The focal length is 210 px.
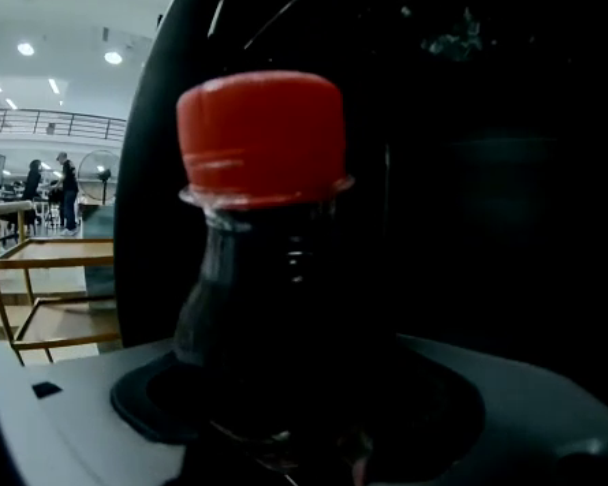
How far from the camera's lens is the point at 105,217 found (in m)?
0.581

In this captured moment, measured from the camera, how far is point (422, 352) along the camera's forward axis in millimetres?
79

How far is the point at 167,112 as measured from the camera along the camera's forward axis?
11.6 cm

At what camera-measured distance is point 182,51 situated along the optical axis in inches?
4.25
